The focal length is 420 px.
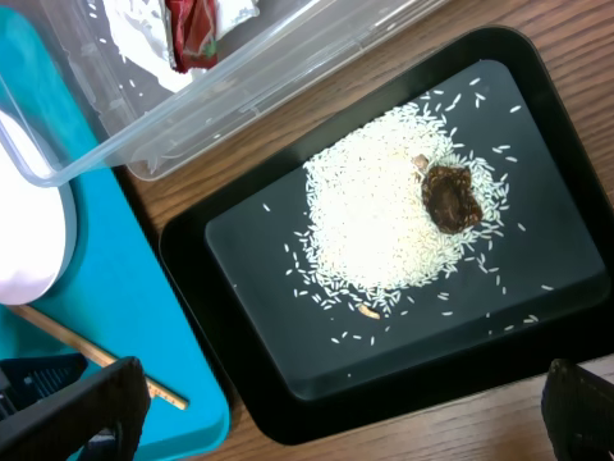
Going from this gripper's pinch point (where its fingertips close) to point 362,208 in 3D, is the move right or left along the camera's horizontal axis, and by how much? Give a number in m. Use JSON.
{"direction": "right", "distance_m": 0.030}

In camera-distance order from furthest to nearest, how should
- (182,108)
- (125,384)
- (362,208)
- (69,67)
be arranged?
(69,67) > (362,208) > (182,108) > (125,384)

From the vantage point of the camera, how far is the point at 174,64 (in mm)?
258

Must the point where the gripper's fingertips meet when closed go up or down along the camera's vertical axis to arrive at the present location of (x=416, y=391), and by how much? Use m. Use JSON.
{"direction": "down", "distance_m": 0.080}

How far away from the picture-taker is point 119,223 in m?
0.370

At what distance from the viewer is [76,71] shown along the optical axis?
13.32 inches

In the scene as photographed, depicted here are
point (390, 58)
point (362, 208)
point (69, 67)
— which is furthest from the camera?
point (69, 67)

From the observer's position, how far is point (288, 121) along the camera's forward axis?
0.290 metres

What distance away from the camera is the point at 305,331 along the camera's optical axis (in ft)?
1.064

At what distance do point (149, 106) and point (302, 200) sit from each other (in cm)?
13.9

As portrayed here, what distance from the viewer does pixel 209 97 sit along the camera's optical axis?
0.252 meters

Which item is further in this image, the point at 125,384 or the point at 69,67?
the point at 69,67

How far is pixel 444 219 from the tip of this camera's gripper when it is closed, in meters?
0.177

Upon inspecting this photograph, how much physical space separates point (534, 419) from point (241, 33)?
328mm

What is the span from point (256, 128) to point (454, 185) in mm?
144

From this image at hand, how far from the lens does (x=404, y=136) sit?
0.851 feet

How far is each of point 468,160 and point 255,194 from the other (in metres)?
0.153

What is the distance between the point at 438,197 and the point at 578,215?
8.4cm

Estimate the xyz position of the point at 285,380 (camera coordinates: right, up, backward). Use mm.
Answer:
(-16, -123, -342)

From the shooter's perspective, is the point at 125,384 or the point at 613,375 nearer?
the point at 125,384

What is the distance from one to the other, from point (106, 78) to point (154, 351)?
9.20 inches

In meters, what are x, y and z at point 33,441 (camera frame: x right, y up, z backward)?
(-0.041, -0.032, -0.066)

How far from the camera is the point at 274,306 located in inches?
12.98

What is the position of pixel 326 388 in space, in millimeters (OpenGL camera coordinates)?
(17, -126, -330)

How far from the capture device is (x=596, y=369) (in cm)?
24.8

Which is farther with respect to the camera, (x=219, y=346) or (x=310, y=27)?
(x=219, y=346)

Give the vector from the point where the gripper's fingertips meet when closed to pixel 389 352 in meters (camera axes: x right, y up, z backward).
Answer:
(0.053, -0.056, -0.208)
